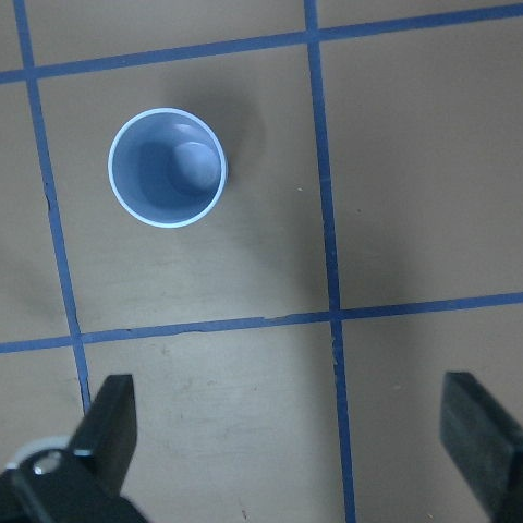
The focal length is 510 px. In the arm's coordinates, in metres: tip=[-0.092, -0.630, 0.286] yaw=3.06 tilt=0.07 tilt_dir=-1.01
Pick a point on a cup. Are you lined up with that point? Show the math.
Cup: at (168, 163)
Going straight down, the gripper lands at: (284, 253)
Offset right in the picture: about -0.099 m
Offset up in the picture: about 0.079 m
Picture right, in the arm's axes = (cos(yaw), sin(yaw)) = (cos(3.06), sin(3.06)) = (-0.997, 0.082)
Picture up, in the arm's axes = (-sin(yaw), cos(yaw)) = (-0.082, -0.997)
Move = offset right * picture right + offset up * picture up = -0.099 * (-0.997, 0.082) + 0.079 * (-0.082, -0.997) = (0.092, -0.087) m
Goal = tip + move = (-0.092, -0.630) + (0.092, -0.087) = (0.000, -0.717) m
Length of the move = sqrt(0.092^2 + (-0.087)^2) = 0.127 m
Lined up (within 0.02 m)? 0.127 >= 0.02, so no
